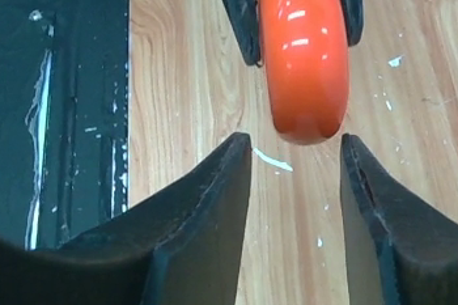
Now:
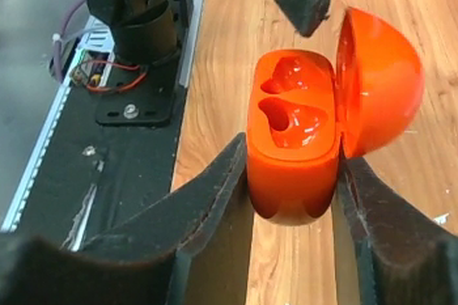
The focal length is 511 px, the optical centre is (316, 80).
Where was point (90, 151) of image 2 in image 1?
[37, 15]
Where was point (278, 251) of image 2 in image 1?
[243, 102]
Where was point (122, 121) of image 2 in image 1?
out of view
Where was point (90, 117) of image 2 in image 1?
out of view
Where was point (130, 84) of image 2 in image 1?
out of view
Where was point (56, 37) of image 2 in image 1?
out of view
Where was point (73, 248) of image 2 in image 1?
[41, 113]
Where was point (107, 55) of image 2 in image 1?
out of view
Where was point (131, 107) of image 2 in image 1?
out of view
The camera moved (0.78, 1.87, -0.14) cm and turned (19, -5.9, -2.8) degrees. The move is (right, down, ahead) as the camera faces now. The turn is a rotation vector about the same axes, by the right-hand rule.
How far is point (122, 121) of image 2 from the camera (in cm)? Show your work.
In image 1: out of view, so can't triangulate
Estimated depth ≈ 47.6 cm
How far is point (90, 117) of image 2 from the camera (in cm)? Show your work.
In image 1: out of view, so can't triangulate
Estimated depth ≈ 48.3 cm
